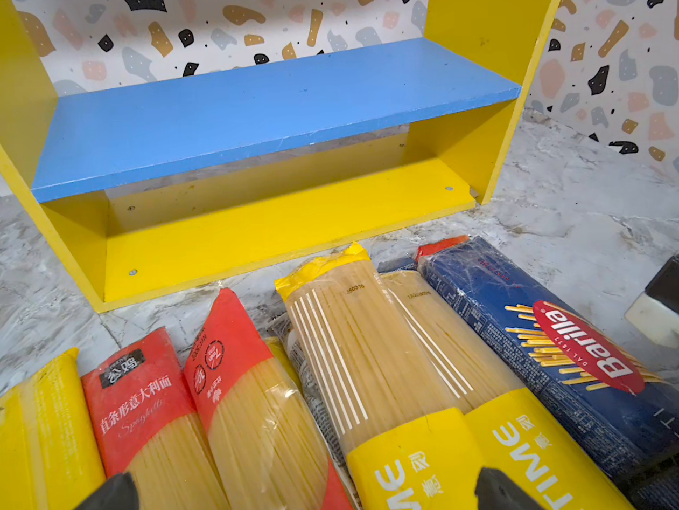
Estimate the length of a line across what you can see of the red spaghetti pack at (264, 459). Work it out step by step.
Physical size ≈ 7.1 cm
Opposite edges: (222, 478), (321, 435)
Size in the image = √((321 - 222)² + (478 - 435)²) = 108 px
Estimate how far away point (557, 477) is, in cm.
21.5
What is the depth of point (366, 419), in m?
0.223
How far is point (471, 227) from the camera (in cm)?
46.6
